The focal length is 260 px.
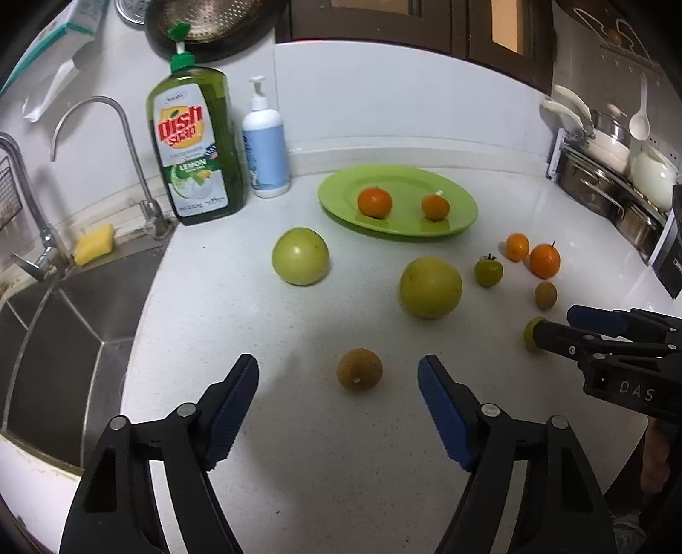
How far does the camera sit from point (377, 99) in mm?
370

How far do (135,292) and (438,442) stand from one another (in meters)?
0.496

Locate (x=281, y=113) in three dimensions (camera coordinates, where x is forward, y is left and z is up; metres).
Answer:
(0.357, 0.094, 0.292)

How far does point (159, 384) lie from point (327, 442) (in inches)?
5.47

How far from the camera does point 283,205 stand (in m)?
0.355

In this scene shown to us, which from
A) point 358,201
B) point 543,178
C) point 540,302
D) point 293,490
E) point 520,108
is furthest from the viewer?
point 543,178

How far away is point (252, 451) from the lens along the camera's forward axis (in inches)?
5.32

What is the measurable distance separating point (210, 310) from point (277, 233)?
127mm

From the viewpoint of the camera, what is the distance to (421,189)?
0.374 meters

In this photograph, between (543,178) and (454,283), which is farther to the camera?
(543,178)

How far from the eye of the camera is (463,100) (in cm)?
38.5

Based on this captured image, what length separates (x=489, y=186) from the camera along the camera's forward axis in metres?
0.424

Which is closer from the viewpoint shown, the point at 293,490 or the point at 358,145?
the point at 293,490

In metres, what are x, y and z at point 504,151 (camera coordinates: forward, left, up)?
(0.476, -0.405, 0.334)

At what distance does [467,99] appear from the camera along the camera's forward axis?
38.2 centimetres

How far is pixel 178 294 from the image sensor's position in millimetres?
235

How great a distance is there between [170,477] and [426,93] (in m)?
0.568

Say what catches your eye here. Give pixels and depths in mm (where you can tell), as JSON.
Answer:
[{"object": "small brown fruit", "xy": [359, 368], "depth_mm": 153}, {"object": "sink", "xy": [64, 324]}, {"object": "white desk", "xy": [298, 446], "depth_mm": 139}]
